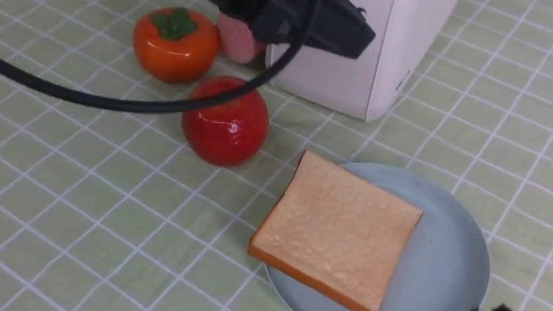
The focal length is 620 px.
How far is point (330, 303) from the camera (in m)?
0.506
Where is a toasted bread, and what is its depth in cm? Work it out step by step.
Position in the image: (336, 229)
Edge pixels: (278, 201), (396, 266)
Apparent size = √((396 - 278)² + (266 - 201)²) = 135 px
Physical size ≈ 10.8 cm
Distance from the camera = focal length × physical size / apparent size = 620 × 10.8 / 135 = 49.6 cm
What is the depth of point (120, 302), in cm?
51.3
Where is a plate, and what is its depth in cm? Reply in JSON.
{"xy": [436, 290], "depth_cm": 51.2}
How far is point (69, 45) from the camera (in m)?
0.731
